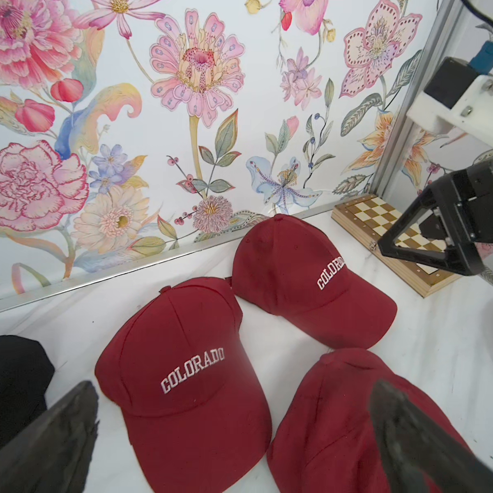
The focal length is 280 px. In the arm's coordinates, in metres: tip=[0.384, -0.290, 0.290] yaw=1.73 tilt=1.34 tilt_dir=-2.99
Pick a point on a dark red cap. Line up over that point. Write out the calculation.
Dark red cap: at (324, 454)
Where the gripper would land: below the image
Gap right in the image: about 0.088 m
Gap up in the image: about 0.032 m
Image right, in the arm's axes = (cos(yaw), sin(yaw)) = (cos(1.73), sin(1.73)) = (-0.159, 0.987)
Image up, in the arm's axes = (-sin(yaw), cos(yaw)) = (-0.987, -0.159)
Move = gap right * image right + gap up * image up = 0.088 * (-0.159, 0.987) + 0.032 * (-0.987, -0.159) = (-0.046, 0.082) m
New position = tip + move = (0.384, -0.290) + (-0.046, 0.082) = (0.338, -0.208) m
Length of the move = sqrt((-0.046)^2 + 0.082^2) = 0.094 m
Lined up before moving (within 0.02 m)? 0.094 >= 0.02, so no
